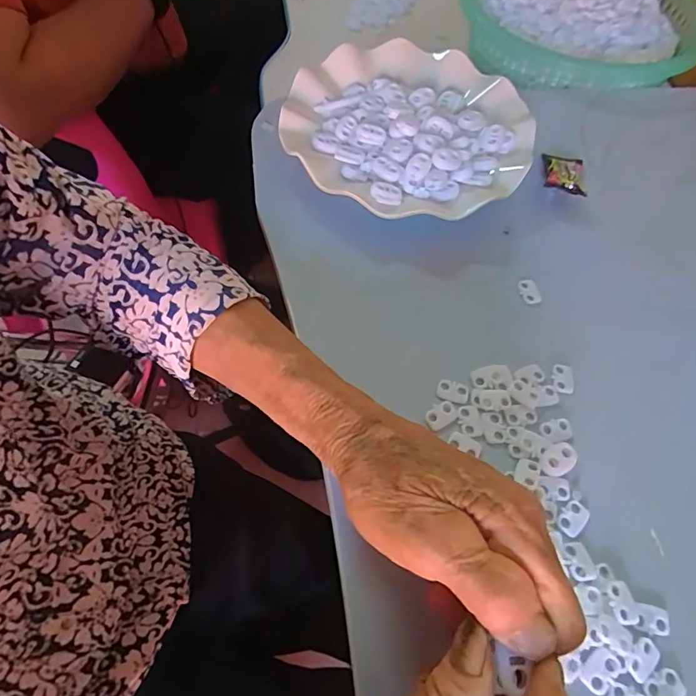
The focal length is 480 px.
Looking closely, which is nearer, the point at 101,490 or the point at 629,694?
the point at 629,694

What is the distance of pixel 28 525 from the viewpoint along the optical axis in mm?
245

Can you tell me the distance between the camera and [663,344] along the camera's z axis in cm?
32.4

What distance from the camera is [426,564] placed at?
16.6cm

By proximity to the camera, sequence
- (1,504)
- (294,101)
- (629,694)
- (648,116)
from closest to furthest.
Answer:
1. (629,694)
2. (1,504)
3. (294,101)
4. (648,116)

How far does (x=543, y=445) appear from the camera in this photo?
26.2cm

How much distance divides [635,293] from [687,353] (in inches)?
2.02

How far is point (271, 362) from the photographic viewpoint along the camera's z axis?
235mm

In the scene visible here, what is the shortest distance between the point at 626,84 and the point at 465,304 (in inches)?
10.64

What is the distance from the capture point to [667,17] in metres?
0.482

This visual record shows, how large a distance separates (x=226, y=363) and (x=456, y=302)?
0.168m

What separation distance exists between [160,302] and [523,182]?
0.844 feet

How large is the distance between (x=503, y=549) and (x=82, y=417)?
30.6 cm

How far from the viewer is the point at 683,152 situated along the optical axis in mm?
398

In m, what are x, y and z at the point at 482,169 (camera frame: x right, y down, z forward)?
(0.096, -0.127, 0.339)

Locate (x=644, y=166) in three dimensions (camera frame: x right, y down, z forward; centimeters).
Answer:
(25.0, -15.4, 40.3)

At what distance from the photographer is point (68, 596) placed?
283 mm

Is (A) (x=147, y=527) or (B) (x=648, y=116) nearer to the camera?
(A) (x=147, y=527)

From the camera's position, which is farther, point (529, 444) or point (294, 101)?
point (294, 101)

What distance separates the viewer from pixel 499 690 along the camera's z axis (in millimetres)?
162

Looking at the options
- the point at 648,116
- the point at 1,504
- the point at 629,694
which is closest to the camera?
the point at 629,694

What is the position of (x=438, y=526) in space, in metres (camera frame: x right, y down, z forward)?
(0.032, 0.062, 0.166)

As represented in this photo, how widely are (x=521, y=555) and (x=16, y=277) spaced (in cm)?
27.1
